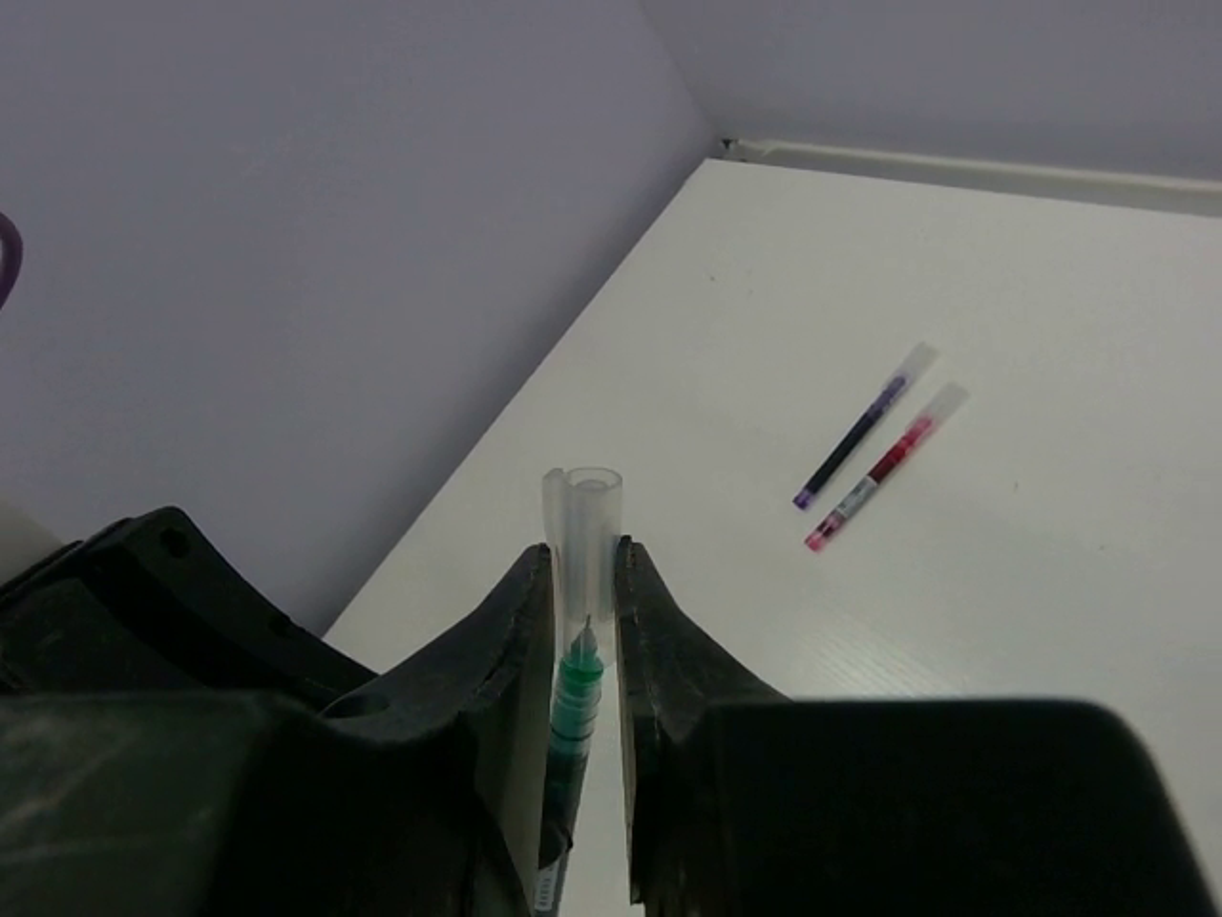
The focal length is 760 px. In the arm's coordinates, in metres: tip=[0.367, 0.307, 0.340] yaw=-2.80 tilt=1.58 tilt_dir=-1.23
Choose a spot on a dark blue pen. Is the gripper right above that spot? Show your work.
Dark blue pen: at (854, 440)
Where the gripper would land: (588, 561)
Offset right in the image: about 0.007 m
Offset up in the image: about 0.255 m
Image right, in the arm's axes = (cos(yaw), sin(yaw)) = (cos(-2.80), sin(-2.80)) = (-0.942, -0.335)
Image up, in the arm's axes = (-sin(yaw), cos(yaw)) = (0.335, -0.942)
Move = offset right * image right + offset up * image up = 0.007 * (-0.942, -0.335) + 0.255 * (0.335, -0.942) = (0.079, -0.243) m
New position = tip + move = (0.367, 0.307) + (0.079, -0.243) = (0.446, 0.064) m
Length of the move = sqrt(0.079^2 + (-0.243)^2) = 0.256 m
Lined up (within 0.02 m)? 0.256 >= 0.02, so no
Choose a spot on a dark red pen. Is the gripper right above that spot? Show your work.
Dark red pen: at (881, 469)
Where the gripper would land: (588, 561)
Offset right in the image: about 0.018 m
Offset up in the image: about 0.227 m
Image right, in the arm's axes = (cos(yaw), sin(yaw)) = (cos(-2.80), sin(-2.80)) = (-0.942, -0.335)
Image up, in the arm's axes = (-sin(yaw), cos(yaw)) = (0.335, -0.942)
Move = offset right * image right + offset up * image up = 0.018 * (-0.942, -0.335) + 0.227 * (0.335, -0.942) = (0.059, -0.220) m
New position = tip + move = (0.367, 0.307) + (0.059, -0.220) = (0.426, 0.087) m
Length of the move = sqrt(0.059^2 + (-0.220)^2) = 0.228 m
Lined up (within 0.02 m)? 0.228 >= 0.02, so no
